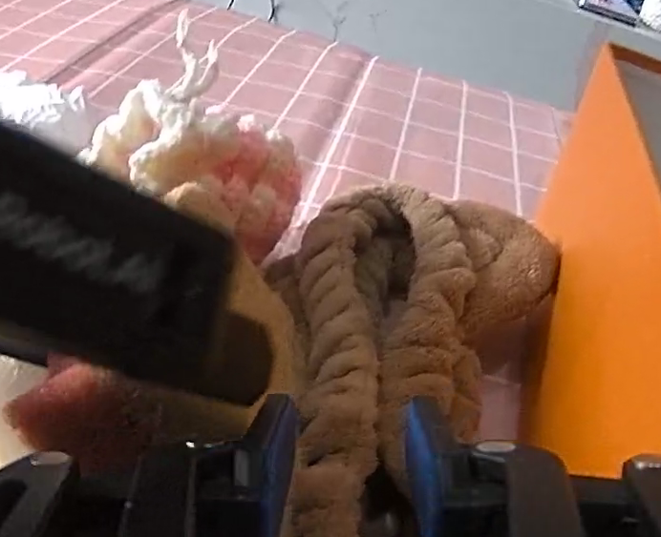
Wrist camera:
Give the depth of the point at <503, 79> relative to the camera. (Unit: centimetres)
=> Approximately 143.6 cm
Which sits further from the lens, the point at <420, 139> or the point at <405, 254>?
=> The point at <420, 139>
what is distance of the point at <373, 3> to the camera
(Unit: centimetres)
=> Approximately 139.6 cm
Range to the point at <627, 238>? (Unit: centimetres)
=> Approximately 19.0 cm
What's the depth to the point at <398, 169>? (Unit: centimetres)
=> Approximately 37.8 cm
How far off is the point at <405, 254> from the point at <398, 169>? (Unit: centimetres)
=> Approximately 11.0 cm
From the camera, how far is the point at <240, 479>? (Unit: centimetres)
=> Approximately 9.8 cm
